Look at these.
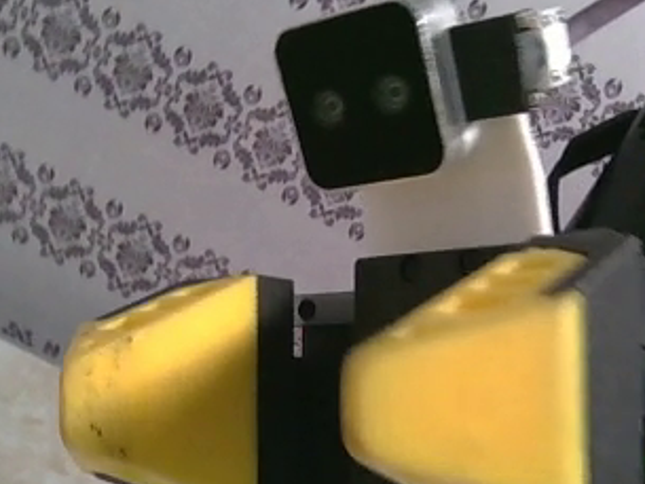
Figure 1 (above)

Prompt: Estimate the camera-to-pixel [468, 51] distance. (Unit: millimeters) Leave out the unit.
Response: 196

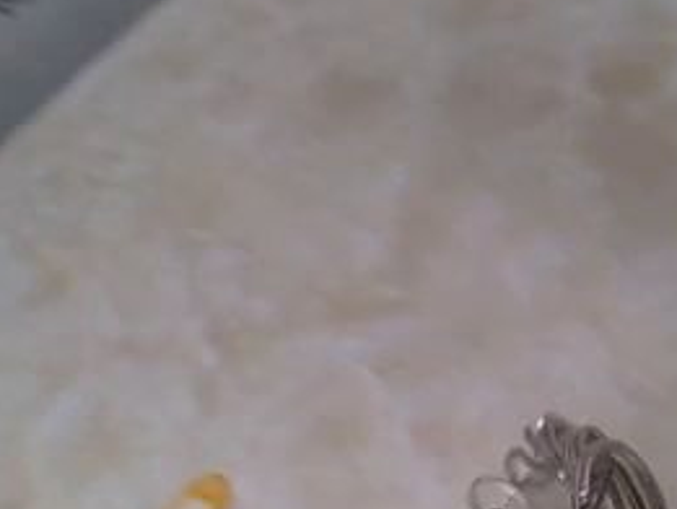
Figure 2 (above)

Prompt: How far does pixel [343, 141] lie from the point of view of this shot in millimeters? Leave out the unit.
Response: 491

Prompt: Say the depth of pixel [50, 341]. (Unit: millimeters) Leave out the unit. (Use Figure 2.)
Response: 507

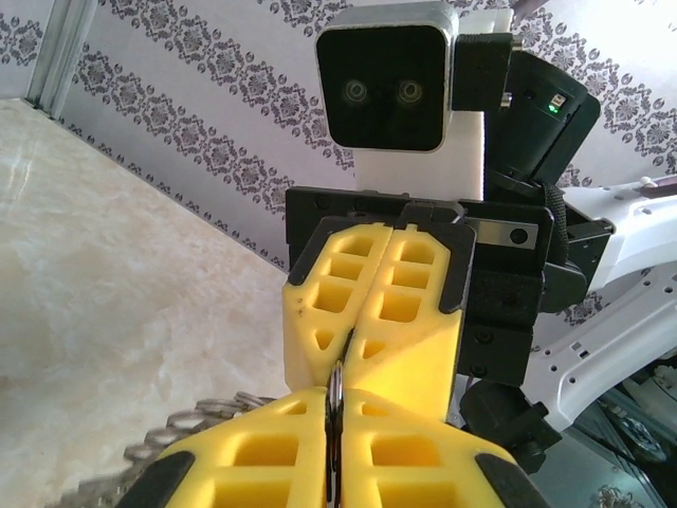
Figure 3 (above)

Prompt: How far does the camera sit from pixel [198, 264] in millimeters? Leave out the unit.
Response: 542

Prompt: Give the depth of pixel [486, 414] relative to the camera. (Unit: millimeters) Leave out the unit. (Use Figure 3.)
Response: 412

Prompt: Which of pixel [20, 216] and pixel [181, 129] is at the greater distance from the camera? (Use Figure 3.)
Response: pixel [181, 129]

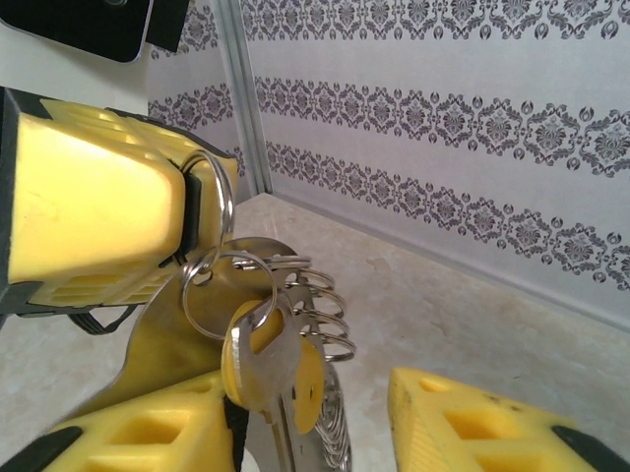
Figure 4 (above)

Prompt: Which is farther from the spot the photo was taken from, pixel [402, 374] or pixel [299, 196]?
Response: pixel [299, 196]

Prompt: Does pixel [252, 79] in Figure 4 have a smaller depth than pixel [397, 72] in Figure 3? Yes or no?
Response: no

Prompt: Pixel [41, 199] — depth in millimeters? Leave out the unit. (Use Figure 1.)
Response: 684

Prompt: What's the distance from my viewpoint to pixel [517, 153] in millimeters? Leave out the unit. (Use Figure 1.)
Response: 202

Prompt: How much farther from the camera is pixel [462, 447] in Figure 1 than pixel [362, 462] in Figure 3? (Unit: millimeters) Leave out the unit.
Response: 54

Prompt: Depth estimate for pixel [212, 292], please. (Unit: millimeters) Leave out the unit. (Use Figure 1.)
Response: 192

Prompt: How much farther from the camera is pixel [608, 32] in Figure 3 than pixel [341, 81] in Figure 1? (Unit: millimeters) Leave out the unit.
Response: 355

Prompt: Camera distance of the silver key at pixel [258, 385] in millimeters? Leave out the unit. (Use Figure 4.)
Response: 72

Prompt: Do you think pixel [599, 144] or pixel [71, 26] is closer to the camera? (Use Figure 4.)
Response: pixel [71, 26]

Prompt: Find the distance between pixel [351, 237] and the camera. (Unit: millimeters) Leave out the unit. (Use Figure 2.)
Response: 444

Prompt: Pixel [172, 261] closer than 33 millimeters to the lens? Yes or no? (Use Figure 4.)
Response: no

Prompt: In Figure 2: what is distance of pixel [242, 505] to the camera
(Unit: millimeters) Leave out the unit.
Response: 376

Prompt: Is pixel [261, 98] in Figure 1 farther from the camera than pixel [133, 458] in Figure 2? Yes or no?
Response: yes

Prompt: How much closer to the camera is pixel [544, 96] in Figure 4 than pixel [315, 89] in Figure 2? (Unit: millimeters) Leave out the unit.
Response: 106

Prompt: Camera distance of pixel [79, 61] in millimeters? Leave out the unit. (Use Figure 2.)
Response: 719

